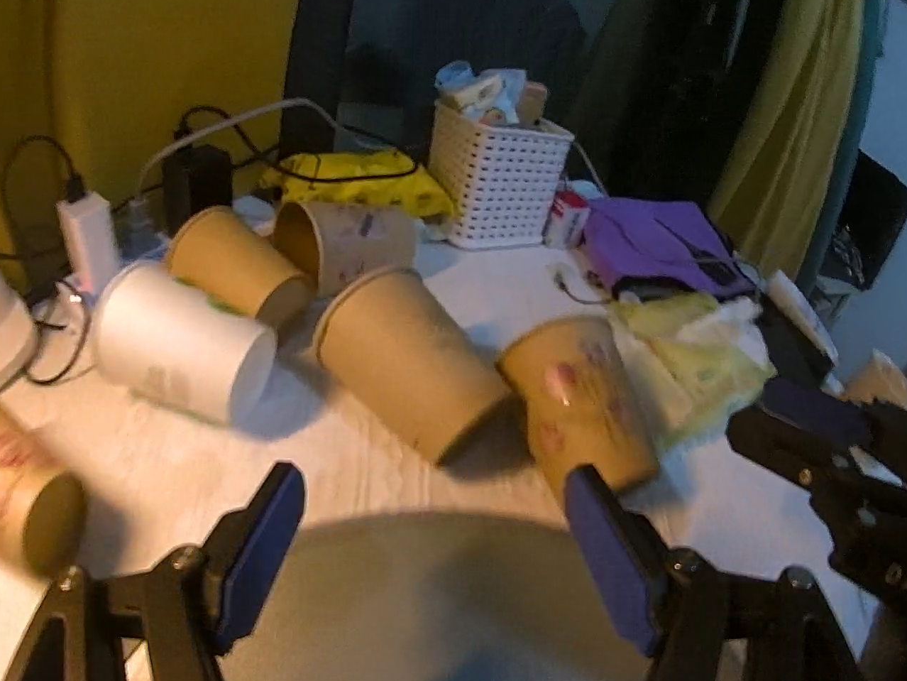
If an outpainting tool extended the scene outward past the tan paper cup near (388,341), away from the white cup near (159,338), which border would grow, left or right?
right

If the white cup near (159,338) were nudged toward the picture's centre line, which way would it travel, left or right?
right

